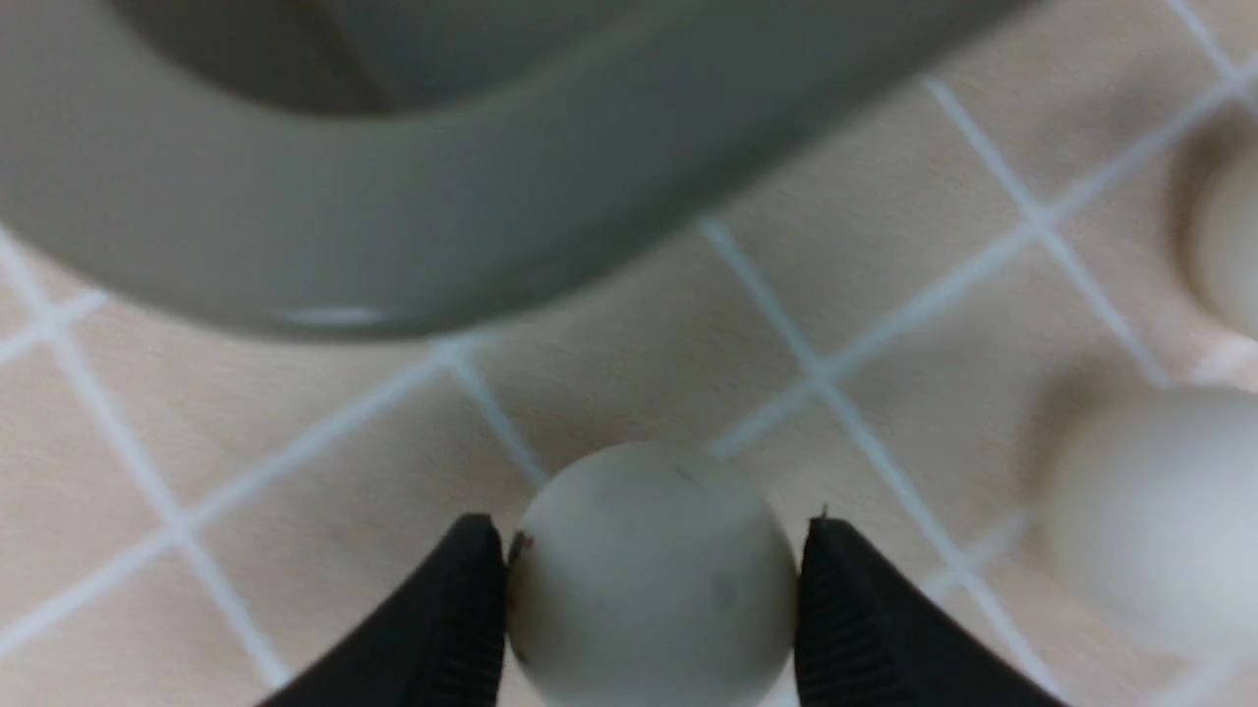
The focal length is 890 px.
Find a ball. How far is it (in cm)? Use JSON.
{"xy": [653, 580], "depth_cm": 9.9}
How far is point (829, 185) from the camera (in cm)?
15.2
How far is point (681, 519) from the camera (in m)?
0.103
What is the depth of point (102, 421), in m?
0.133
